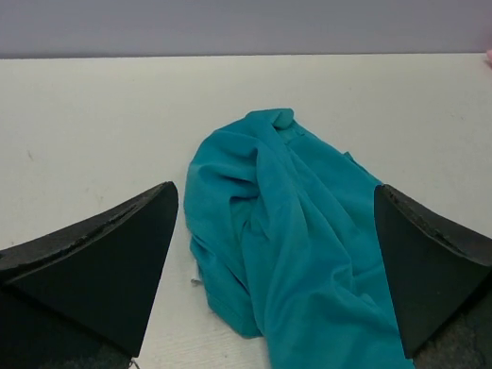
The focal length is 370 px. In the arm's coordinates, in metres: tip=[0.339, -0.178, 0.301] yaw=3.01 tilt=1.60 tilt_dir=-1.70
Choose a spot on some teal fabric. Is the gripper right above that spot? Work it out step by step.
Teal fabric: at (272, 228)
Going straight down, the gripper lands at: (235, 351)
Gap right in the picture ≈ 0.025 m
Gap up in the picture ≈ 0.110 m
Picture right, in the arm's axes = (cos(yaw), sin(yaw)) = (cos(3.01), sin(3.01)) = (-0.991, 0.131)
Picture up, in the arm's axes = (-sin(yaw), cos(yaw)) = (-0.131, -0.991)
Move = gap right × picture right + gap up × picture up = 0.025 × (-0.991, 0.131) + 0.110 × (-0.131, -0.991) = (-0.039, -0.106) m
New position = tip + move = (0.339, -0.178) + (-0.039, -0.106) = (0.300, -0.284) m
Distance to move = √((-0.039)² + (-0.106)²) = 0.113 m
Lined up (within 0.02 m)? 0.113 ≥ 0.02, so no
